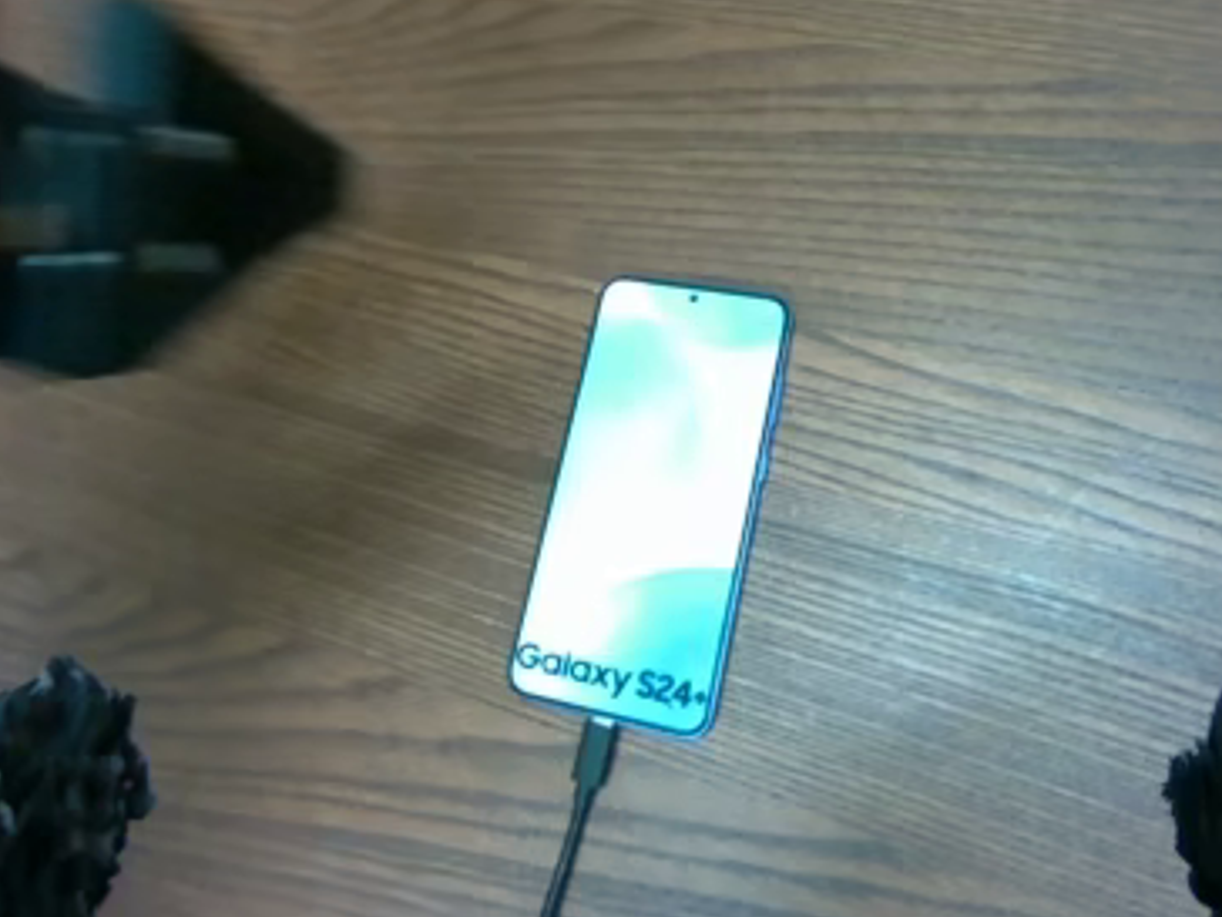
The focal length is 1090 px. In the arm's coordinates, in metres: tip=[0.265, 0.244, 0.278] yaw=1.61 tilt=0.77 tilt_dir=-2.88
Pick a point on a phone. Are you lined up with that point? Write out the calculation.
Phone: pixel (626, 636)
Where the gripper would land if lowered straight down: (857, 702)
Offset right in the picture ≈ -0.078 m
Offset up in the picture ≈ 0.021 m
Picture right, in the arm's axes = (cos(yaw), sin(yaw)) = (cos(1.61), sin(1.61)) = (-0.039, 0.999)
Picture up, in the arm's axes = (-sin(yaw), cos(yaw)) = (-0.999, -0.039)
Move = offset right × picture right + offset up × picture up = -0.078 × (-0.039, 0.999) + 0.021 × (-0.999, -0.039) = (-0.018, -0.079) m
Target = tip + move = (0.265, 0.244) + (-0.018, -0.079) = (0.247, 0.165) m
Length of the move = √((-0.018)² + (-0.079)²) = 0.081 m
Lined up (within 0.02 m)? 0.081 ≥ 0.02, so no
